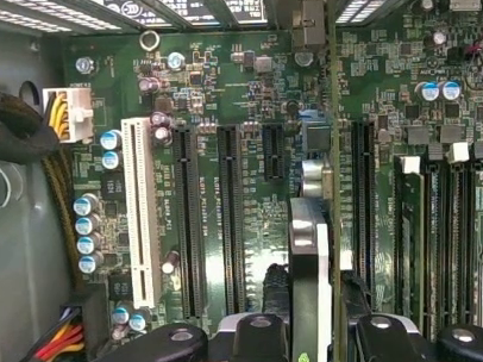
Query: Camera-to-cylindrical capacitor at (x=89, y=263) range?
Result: 22 centimeters or so.
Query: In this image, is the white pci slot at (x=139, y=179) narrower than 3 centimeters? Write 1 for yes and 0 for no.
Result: 1
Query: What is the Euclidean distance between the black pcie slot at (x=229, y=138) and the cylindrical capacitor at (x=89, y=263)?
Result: approx 9 centimeters
